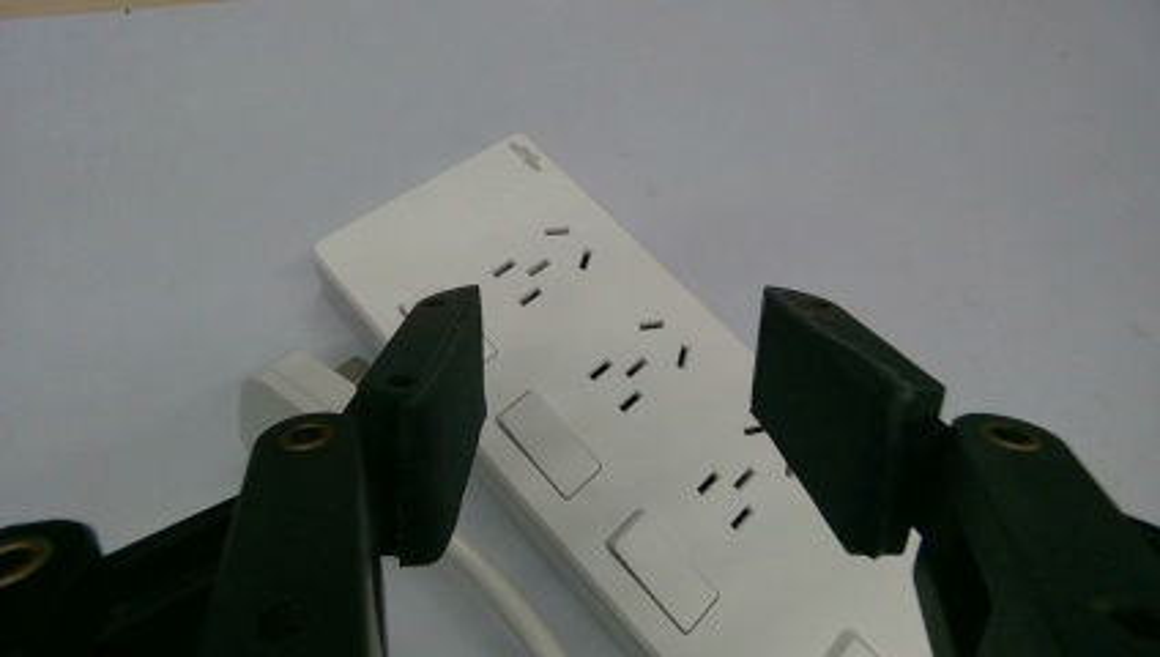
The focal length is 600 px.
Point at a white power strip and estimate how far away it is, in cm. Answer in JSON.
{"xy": [633, 469], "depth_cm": 16.2}
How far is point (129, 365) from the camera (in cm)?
17.6
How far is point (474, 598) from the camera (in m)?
0.16
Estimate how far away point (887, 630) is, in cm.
15.3
